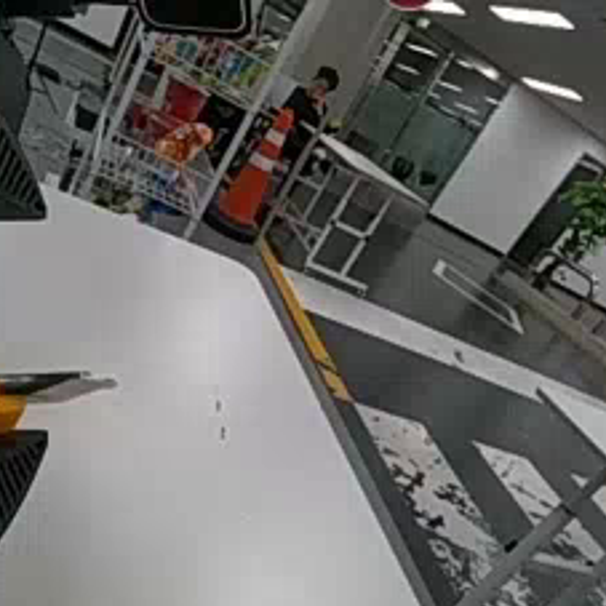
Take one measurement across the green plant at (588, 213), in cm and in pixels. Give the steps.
Real span ≈ 71.1 cm
Edge pixels: (576, 184), (602, 246)
Span in the image = √((602 − 576)² + (246 − 184)²) = 67 px
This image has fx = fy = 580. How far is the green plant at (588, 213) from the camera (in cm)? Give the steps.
Distance from the camera = focal length × real span / span in the image = 580 × 71.1 / 67 = 615.5 cm
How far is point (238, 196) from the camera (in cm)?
339.4
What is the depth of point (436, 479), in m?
2.245
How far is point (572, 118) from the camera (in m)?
5.854
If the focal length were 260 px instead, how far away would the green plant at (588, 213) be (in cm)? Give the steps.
Distance from the camera = focal length × real span / span in the image = 260 × 71.1 / 67 = 275.9 cm
